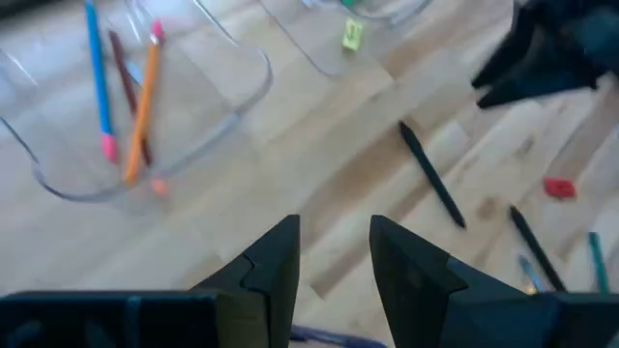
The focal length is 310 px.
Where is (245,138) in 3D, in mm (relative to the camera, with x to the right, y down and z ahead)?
(-71, -40, 332)

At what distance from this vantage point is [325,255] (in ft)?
1.04

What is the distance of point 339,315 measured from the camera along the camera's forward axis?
11.91 inches

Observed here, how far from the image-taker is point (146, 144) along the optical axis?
1.002ft

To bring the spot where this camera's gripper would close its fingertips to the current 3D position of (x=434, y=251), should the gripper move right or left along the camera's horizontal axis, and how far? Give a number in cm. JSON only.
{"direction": "right", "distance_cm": 2.0}

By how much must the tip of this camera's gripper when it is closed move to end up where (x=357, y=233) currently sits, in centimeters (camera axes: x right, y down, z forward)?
(3.8, 4.1, 22.2)

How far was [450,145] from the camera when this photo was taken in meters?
0.40

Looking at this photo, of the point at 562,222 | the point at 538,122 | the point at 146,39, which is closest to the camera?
the point at 146,39

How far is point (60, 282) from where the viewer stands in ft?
0.84

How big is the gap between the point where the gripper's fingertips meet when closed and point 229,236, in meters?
0.21

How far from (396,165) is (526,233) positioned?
184mm

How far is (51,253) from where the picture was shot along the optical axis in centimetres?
26.0

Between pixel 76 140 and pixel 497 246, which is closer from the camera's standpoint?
pixel 76 140

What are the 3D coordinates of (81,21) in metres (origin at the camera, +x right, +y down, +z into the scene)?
(-0.241, -0.162, 0.324)

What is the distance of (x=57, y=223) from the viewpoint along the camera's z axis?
268 millimetres

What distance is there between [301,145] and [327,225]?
3.62 inches

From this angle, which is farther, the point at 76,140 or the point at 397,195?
the point at 397,195

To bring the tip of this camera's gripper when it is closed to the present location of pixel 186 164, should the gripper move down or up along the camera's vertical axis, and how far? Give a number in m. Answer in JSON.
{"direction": "up", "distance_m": 0.031}

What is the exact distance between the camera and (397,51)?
1.381 ft

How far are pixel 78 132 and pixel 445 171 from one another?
1.299 feet

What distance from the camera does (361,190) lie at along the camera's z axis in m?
0.35

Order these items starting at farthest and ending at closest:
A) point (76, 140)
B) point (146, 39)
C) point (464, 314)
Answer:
1. point (146, 39)
2. point (76, 140)
3. point (464, 314)

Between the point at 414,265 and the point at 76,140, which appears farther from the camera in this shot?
the point at 76,140

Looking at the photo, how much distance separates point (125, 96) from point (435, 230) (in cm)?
36.1

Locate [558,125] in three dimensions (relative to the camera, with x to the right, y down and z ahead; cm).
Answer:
(36.4, -7.6, 45.7)

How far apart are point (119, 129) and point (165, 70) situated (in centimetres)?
8.0

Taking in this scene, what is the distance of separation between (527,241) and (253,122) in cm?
35.8
